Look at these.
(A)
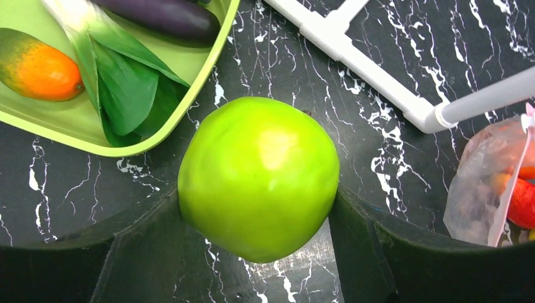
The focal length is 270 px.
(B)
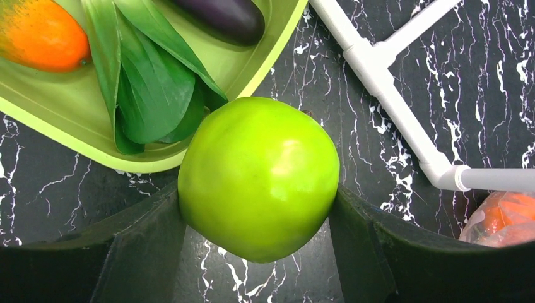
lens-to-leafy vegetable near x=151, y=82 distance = 8 inches
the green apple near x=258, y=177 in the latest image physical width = 3 inches
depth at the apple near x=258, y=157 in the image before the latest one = 4 inches
